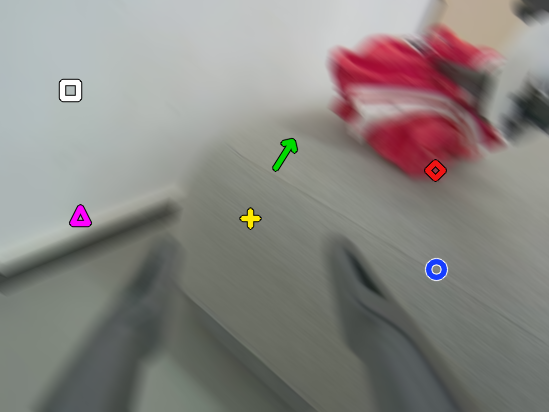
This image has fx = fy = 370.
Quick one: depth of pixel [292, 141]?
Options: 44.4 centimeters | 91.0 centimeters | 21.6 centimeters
44.4 centimeters
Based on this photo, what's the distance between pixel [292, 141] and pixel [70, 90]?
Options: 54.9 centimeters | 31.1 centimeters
31.1 centimeters
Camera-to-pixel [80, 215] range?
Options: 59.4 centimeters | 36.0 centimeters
59.4 centimeters
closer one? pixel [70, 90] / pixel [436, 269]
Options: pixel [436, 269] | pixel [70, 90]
pixel [436, 269]
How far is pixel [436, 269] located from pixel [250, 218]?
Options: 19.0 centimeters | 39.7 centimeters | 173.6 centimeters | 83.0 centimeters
19.0 centimeters
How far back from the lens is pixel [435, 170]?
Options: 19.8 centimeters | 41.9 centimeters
41.9 centimeters
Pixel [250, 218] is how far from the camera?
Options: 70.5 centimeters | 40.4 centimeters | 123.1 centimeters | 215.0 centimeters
40.4 centimeters
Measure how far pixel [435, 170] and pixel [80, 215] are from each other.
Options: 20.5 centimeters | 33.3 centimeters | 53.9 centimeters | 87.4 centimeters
53.9 centimeters
